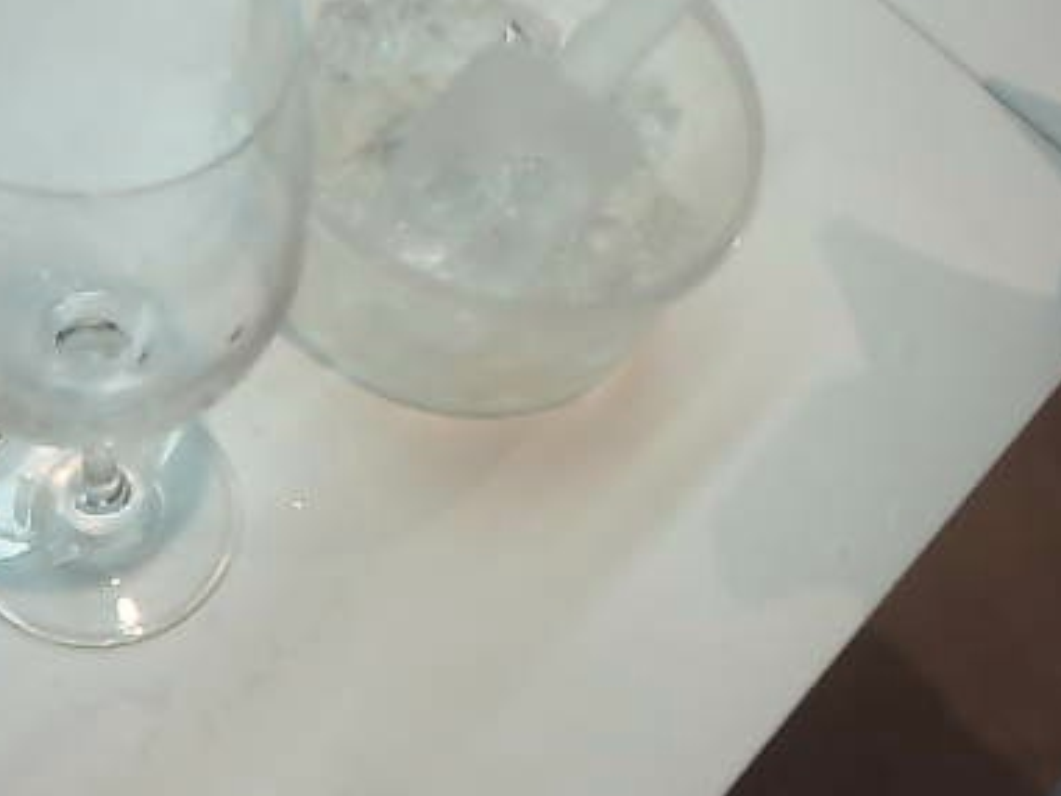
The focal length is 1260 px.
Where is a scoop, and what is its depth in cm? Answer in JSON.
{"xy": [513, 160], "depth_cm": 36.5}
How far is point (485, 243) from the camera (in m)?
0.36
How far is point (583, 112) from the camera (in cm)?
37.1
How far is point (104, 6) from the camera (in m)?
0.21
